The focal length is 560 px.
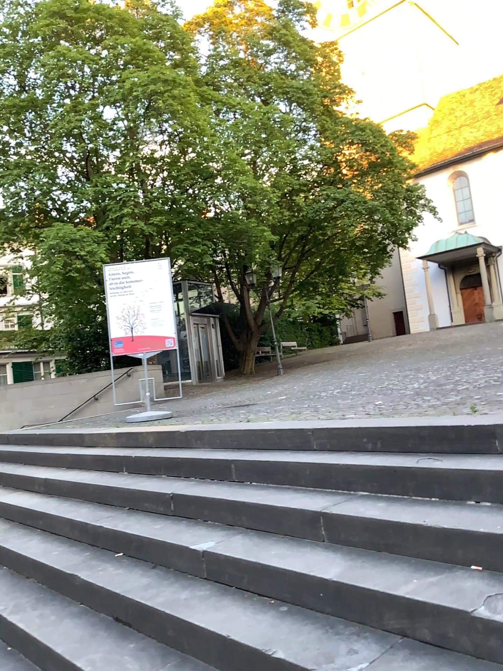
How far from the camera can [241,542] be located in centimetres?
279

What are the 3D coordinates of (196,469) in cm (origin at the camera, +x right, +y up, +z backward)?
(-39, -102, -405)

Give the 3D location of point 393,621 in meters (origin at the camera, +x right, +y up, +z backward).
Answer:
(0.50, -1.03, -1.96)

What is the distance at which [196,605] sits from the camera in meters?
2.45

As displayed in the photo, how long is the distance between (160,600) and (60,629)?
614mm

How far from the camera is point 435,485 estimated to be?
256 cm

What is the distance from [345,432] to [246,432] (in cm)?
101

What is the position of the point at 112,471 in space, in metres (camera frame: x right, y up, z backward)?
(-1.17, -1.22, -4.73)

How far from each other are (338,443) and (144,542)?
129 centimetres

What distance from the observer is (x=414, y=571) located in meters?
2.12

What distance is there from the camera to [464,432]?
2758 mm

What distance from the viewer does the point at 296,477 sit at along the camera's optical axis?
10.8 feet

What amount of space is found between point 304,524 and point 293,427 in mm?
1161

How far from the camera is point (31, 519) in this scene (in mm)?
4336

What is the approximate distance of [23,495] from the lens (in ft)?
15.4

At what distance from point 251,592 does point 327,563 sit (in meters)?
0.41

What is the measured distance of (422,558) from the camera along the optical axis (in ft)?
7.30
